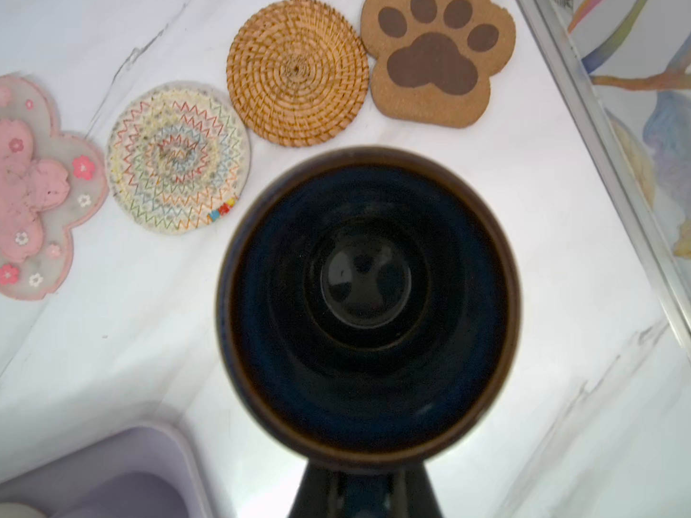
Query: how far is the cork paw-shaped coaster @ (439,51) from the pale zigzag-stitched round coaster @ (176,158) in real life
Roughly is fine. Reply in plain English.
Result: My estimate is 0.21 m.
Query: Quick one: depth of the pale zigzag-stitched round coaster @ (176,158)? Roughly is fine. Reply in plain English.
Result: Its depth is about 0.24 m.
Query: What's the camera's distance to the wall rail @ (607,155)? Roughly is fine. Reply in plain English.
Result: I'd say 0.28 m.
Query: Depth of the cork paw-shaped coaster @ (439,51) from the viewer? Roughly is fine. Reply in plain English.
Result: Somewhere near 0.23 m.
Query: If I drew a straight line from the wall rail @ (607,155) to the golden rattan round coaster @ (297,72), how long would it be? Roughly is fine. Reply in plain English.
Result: Just about 0.28 m.
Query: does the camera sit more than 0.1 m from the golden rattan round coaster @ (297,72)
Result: Yes.
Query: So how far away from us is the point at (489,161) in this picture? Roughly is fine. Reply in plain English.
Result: It's roughly 0.24 m from the lens.
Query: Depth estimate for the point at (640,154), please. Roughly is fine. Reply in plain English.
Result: Roughly 0.27 m.
